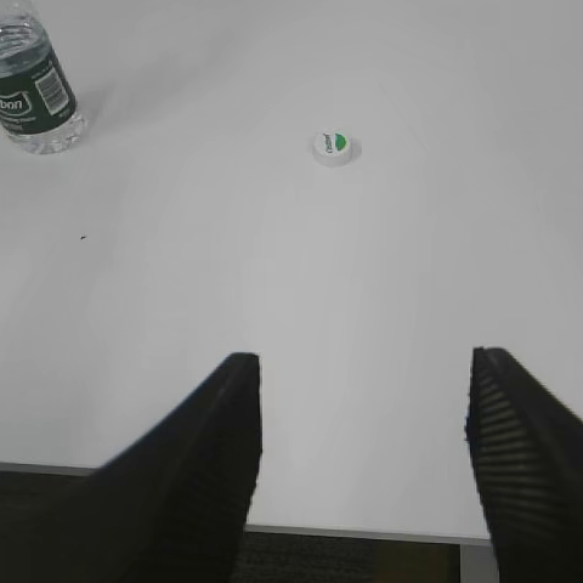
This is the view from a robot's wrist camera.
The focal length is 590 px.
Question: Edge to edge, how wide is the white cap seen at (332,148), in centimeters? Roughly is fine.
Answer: 3cm.

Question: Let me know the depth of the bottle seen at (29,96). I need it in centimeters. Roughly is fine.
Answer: 43cm.

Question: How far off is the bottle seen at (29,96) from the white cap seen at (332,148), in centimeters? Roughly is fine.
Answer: 22cm.

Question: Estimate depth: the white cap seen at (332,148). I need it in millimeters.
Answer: 499mm.

